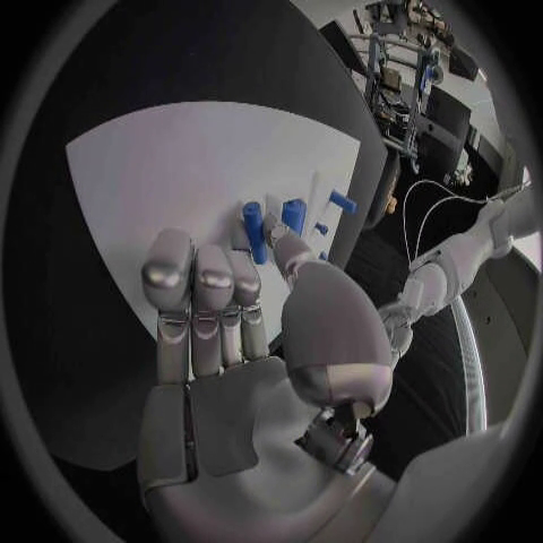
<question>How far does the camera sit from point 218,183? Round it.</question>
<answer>4 inches</answer>
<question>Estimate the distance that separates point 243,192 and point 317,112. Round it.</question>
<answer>5 inches</answer>
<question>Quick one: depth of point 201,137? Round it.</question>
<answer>3 inches</answer>
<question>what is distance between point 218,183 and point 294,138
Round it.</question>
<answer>4 inches</answer>
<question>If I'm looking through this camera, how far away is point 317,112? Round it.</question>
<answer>5 inches</answer>
